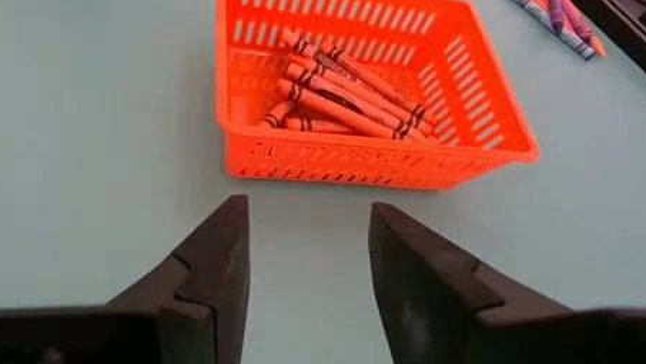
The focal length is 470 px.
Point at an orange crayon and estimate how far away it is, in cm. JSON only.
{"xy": [298, 74], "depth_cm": 25.4}
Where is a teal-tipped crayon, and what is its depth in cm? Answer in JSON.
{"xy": [581, 47], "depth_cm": 36.9}
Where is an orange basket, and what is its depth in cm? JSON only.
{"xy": [402, 27], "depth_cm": 27.7}
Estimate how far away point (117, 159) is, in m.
0.22
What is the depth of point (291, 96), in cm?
24.7
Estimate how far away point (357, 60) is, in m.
0.29
